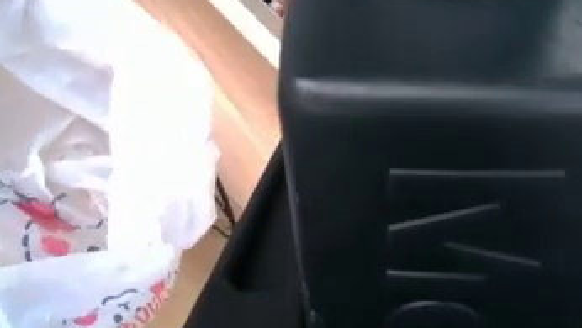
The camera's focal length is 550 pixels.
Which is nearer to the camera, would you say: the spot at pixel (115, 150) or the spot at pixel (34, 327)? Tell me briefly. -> Closer: the spot at pixel (34, 327)
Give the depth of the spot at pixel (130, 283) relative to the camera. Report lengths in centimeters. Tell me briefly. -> Depth: 28.9 centimetres.
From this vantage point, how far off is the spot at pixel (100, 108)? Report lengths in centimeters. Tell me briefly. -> Roughly 44.5 centimetres from the viewpoint.
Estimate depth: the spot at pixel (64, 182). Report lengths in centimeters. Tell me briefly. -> Maybe 43.0 centimetres.
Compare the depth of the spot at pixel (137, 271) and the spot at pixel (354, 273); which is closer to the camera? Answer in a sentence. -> The spot at pixel (354, 273) is closer to the camera.
